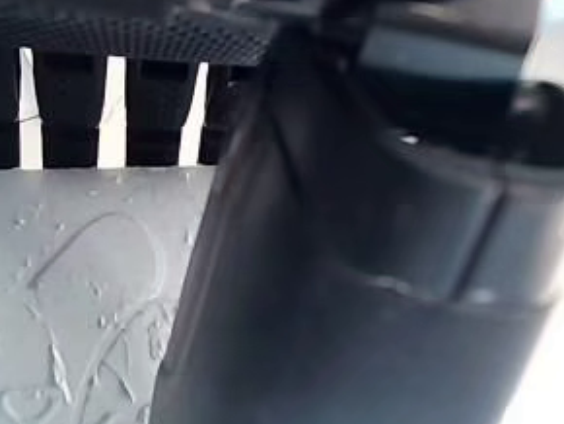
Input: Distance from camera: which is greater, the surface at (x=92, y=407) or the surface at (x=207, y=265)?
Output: The surface at (x=92, y=407)
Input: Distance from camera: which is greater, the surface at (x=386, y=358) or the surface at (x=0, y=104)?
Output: The surface at (x=0, y=104)
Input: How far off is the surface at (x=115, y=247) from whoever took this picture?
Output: 4.0 inches
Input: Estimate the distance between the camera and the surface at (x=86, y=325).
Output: 3.8 inches
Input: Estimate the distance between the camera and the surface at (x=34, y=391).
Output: 3.6 inches
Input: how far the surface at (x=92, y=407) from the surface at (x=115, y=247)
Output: 1.1 inches
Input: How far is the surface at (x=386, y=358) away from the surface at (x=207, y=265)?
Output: 0.8 inches
